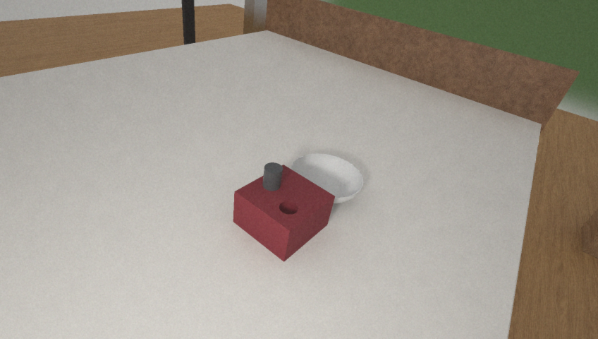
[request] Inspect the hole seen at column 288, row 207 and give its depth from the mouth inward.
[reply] 1.5 centimetres
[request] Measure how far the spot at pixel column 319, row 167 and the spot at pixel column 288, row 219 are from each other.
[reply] 20.7 centimetres
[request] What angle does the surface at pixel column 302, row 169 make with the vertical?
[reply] 46 deg
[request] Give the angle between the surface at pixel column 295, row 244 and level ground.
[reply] 90 deg
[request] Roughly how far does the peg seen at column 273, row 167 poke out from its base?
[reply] 3.0 centimetres
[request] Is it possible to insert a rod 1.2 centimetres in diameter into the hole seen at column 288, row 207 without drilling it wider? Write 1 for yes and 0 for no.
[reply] 1
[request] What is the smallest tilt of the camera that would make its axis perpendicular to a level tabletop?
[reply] 55 deg
